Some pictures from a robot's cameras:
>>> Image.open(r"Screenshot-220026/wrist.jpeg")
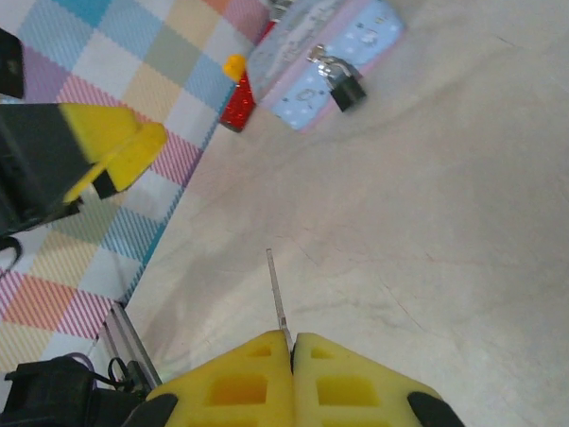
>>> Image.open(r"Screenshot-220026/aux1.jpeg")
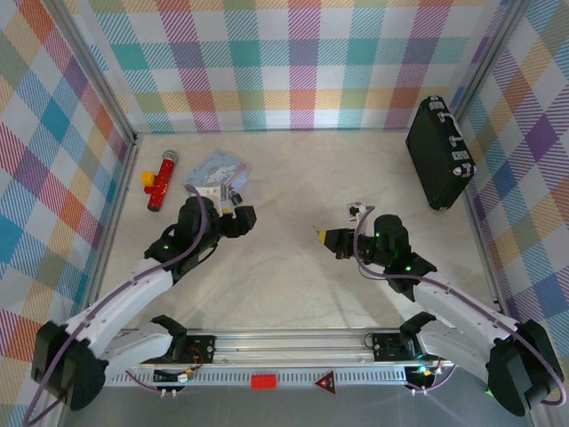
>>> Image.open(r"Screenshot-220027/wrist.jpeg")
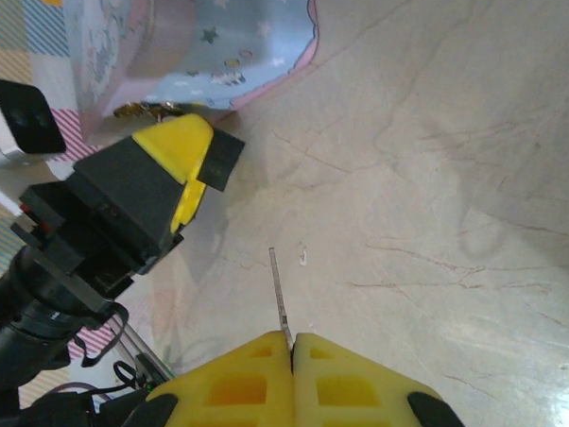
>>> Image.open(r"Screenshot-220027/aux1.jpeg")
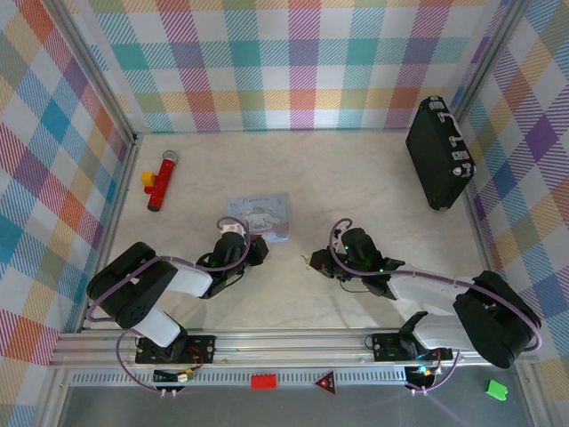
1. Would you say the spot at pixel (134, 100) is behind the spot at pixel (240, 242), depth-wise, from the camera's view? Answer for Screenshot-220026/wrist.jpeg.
yes
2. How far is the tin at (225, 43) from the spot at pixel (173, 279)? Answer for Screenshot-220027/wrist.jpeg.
approx. 26.5 cm
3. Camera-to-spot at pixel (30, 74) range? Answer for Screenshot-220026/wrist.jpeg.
approx. 60.1 cm
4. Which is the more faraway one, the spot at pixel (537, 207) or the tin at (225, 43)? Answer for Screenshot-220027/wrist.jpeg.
the tin at (225, 43)
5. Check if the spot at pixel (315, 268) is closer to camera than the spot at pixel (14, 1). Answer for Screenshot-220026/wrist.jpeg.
yes
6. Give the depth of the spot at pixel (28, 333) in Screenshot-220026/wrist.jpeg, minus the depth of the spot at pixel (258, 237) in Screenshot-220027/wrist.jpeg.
43.3 cm
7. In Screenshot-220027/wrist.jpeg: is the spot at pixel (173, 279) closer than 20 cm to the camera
no
